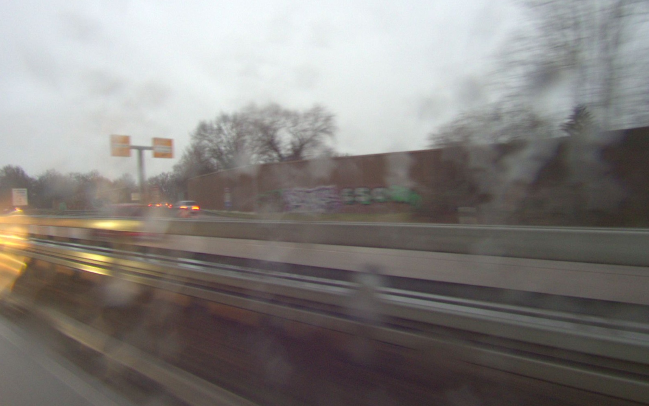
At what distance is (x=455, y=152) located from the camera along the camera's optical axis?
984 inches

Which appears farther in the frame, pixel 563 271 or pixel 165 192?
pixel 165 192

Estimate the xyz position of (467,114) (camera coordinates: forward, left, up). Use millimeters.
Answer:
(45721, -15591, 9477)

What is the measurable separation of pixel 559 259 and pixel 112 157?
38060mm

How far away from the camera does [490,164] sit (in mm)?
24350

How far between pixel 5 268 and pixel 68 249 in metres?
3.68

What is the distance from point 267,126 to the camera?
41.7m

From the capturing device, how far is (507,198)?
2442 centimetres

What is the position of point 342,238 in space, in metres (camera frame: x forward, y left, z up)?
(3.36, -0.14, -0.28)

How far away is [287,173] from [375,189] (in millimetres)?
9270

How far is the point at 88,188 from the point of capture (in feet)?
112

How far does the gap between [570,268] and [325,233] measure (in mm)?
1765

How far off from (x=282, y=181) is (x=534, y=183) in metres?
22.0

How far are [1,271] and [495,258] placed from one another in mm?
10469

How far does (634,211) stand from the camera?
18.2 metres

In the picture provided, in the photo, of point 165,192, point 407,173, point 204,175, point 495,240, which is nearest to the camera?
point 495,240

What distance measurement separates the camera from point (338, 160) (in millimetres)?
35338

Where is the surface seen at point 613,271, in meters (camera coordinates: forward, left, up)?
(2.31, -1.56, -0.36)

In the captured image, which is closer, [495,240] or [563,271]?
[563,271]

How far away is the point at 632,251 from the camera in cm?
224

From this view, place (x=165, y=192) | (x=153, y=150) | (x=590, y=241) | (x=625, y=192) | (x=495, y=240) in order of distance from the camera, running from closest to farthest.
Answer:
1. (x=590, y=241)
2. (x=495, y=240)
3. (x=625, y=192)
4. (x=153, y=150)
5. (x=165, y=192)

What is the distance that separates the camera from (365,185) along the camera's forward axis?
111 feet

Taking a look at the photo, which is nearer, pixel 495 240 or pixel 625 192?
pixel 495 240
